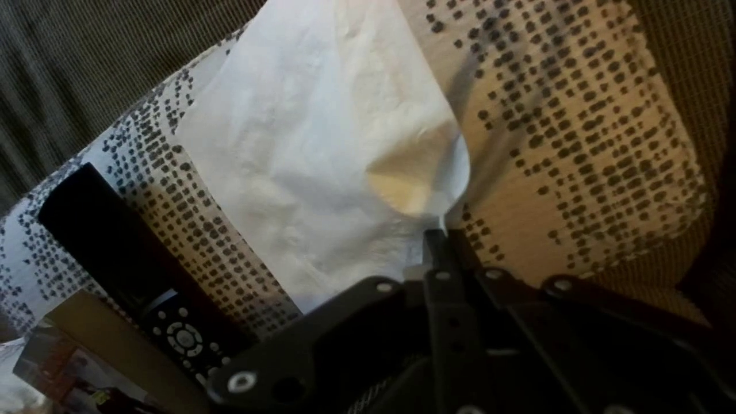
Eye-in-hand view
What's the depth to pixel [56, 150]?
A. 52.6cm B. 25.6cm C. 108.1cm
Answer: A.
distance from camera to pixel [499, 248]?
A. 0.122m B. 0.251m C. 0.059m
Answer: B.
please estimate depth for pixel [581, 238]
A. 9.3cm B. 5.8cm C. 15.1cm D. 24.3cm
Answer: D.
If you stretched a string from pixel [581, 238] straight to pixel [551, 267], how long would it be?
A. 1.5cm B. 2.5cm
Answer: B.
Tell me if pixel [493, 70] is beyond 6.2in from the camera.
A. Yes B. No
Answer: A.
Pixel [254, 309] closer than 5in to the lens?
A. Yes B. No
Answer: B.
